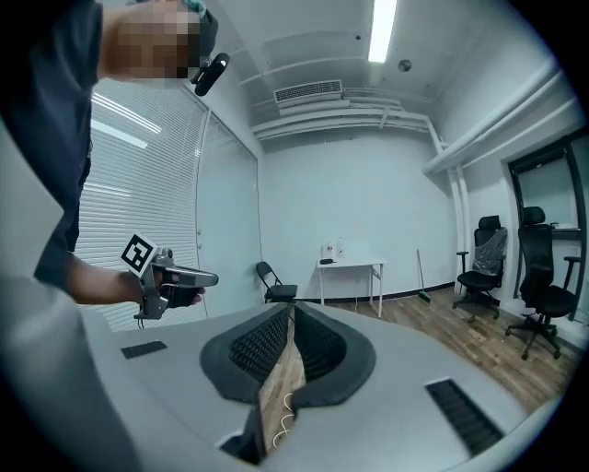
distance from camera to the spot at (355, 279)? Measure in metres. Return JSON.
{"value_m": 2.008}

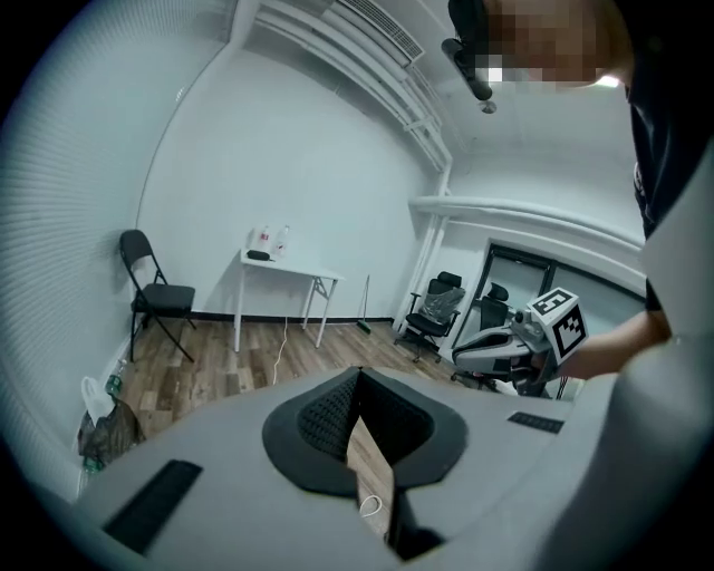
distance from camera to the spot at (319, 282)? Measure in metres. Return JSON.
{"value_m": 1.601}

